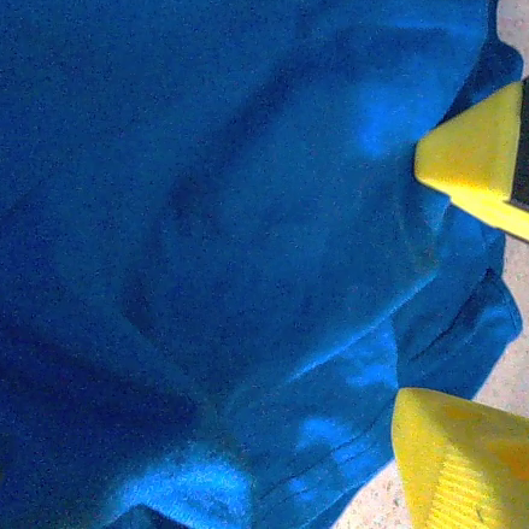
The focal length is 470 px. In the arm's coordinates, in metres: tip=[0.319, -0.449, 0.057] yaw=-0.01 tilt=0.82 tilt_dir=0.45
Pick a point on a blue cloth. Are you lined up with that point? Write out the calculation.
Blue cloth: pixel (166, 281)
Where the gripper would land if lowered straight down: (190, 380)
Gap right in the image ≈ -0.002 m
Gap up in the image ≈ 0.022 m
Image right, in the arm's axes = (cos(yaw), sin(yaw)) = (cos(-0.01), sin(-0.01)) = (1.000, -0.010)
Image up, in the arm's axes = (-sin(yaw), cos(yaw)) = (0.010, 1.000)
Move = gap right · image right + gap up · image up = -0.002 · (1.000, -0.010) + 0.022 · (0.010, 1.000) = (-0.002, 0.022) m
Goal = tip + move = (0.319, -0.449) + (-0.002, 0.022) = (0.317, -0.427) m
Length of the move = √((-0.002)² + 0.022²) = 0.022 m
Lined up (within 0.02 m)? 0.022 ≥ 0.02, so no
